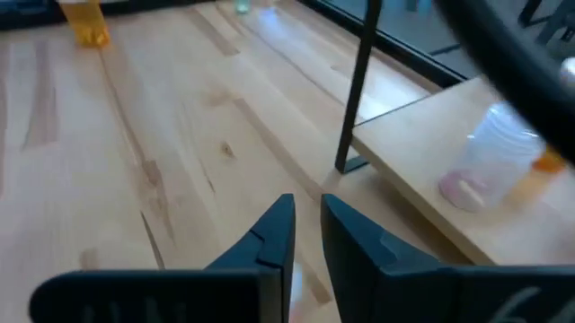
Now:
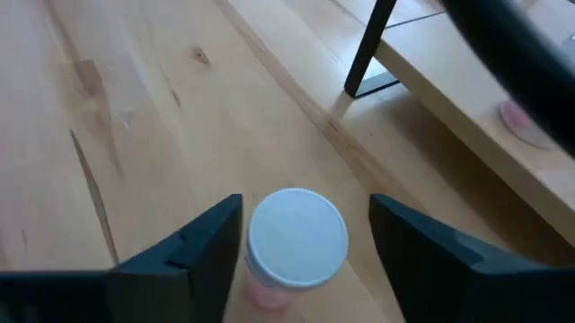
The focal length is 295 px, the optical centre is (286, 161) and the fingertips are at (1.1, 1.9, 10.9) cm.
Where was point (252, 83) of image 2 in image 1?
[265, 169]
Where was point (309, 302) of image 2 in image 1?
out of view
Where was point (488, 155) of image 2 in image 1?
[433, 218]
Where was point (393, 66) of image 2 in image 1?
[362, 152]
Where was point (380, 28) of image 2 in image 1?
[350, 126]
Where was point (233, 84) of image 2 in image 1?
[250, 171]
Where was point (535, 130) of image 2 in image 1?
[463, 200]
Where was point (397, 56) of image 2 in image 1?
[362, 145]
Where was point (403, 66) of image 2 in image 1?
[367, 152]
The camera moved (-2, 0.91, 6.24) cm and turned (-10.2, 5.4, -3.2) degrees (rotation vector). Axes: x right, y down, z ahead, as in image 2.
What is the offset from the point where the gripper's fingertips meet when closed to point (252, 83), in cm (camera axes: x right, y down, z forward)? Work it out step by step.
Same point in image 1: (265, 169)
Lens distortion: small
Without the rotation = (265, 169) rotated by (10.2, -5.4, 3.2) degrees = (237, 114)
Disparity in y = 114 − 83 = 31 px
Pixels from centre = 114 − 161 = -47 px
Depth = (focal length × move down − pixels from centre × move ahead) / disparity = (295 × 0.91 − (-47) × 6.24) / 31 = (268.45 − (-293.28)) / 31 = 561.73 / 31 = 18.1 cm
Right of the camera = (x − centre x) × depth / focal length = (252 − 286) × 18.1 / 295 = -2.1 cm
Down from the camera = (y − centre y) × depth / focal length = (83 − 161) × 18.1 / 295 = -4.8 cm
From the fingertips = (right, down, depth) − fingertips = (-2.1, -4.8, 18.1) − (1.1, 1.9, 10.9) = (-3.2, -6.7, 7.2) cm
Would closing now pinch that exact spot? no
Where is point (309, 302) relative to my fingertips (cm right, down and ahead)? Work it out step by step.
Same point in image 1: out of view, so can't triangulate
Depth ≈ 12.3 cm
Right of the camera = (x − centre x) × depth / focal length = (309 − 286) × 12.3 / 295 = 1.0 cm
Down from the camera = (y − centre y) × depth / focal length = (302 − 161) × 12.3 / 295 = 5.9 cm
From the fingertips = (right, down, depth) − fingertips = (1.0, 5.9, 12.3) − (1.1, 1.9, 10.9) = (-0.1, 4.0, 1.4) cm
Would closing now pinch that exact spot? no
